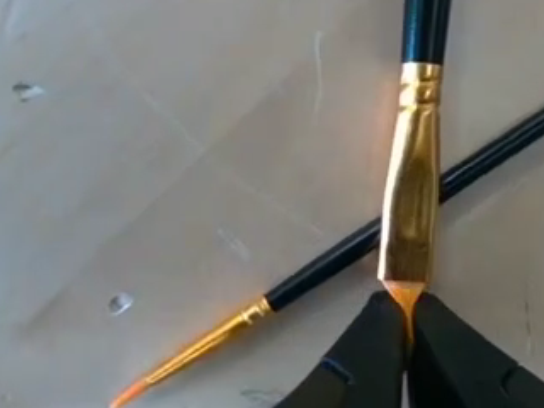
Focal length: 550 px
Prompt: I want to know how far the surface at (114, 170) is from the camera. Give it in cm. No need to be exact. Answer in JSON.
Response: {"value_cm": 9}

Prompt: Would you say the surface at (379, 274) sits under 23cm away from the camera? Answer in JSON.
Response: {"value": true}

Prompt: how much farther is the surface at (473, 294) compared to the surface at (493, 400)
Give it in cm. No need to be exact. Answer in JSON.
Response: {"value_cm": 4}

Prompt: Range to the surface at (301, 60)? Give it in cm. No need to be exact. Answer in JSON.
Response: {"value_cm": 9}

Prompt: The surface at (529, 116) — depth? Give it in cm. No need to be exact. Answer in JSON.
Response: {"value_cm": 9}

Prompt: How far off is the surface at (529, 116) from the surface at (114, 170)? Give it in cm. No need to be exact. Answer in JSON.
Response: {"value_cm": 7}

